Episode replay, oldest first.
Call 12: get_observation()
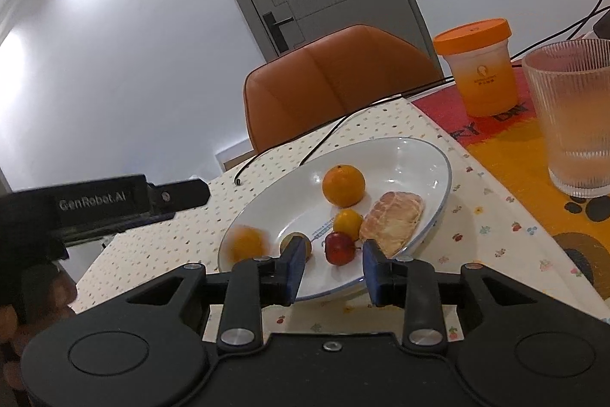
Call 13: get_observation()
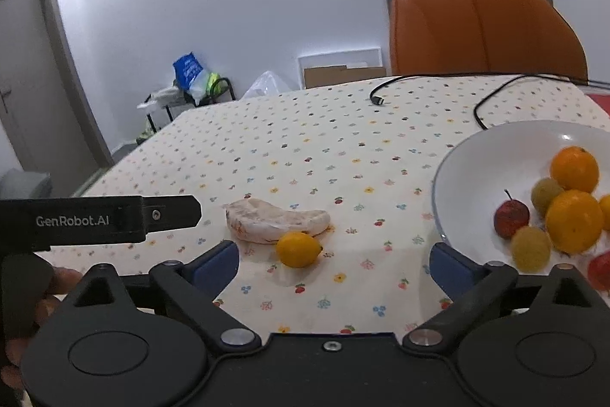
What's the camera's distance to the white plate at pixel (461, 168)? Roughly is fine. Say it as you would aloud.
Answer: twenty-one centimetres
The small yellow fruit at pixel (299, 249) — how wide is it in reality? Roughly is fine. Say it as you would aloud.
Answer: three centimetres
